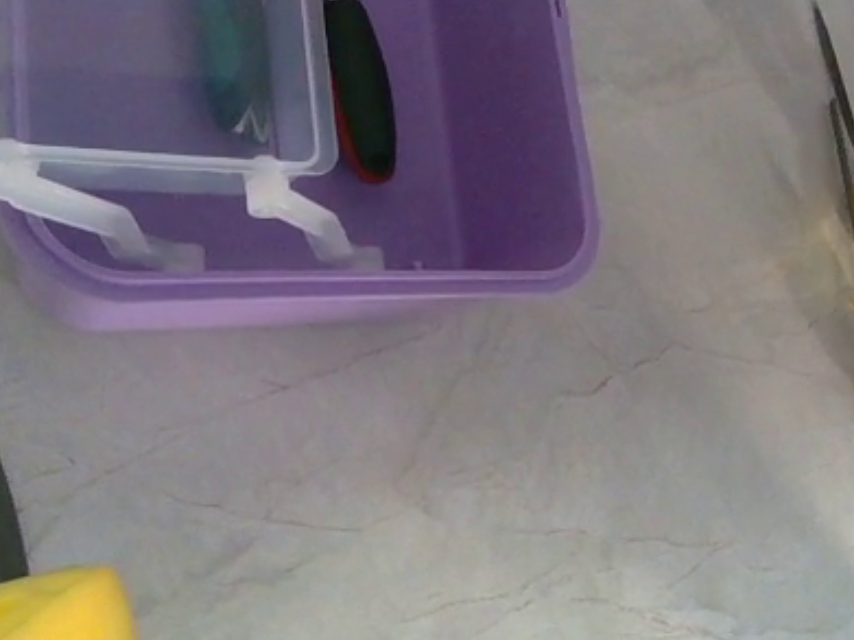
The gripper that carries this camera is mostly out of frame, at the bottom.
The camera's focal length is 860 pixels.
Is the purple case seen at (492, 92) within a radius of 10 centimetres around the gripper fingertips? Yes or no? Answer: No.
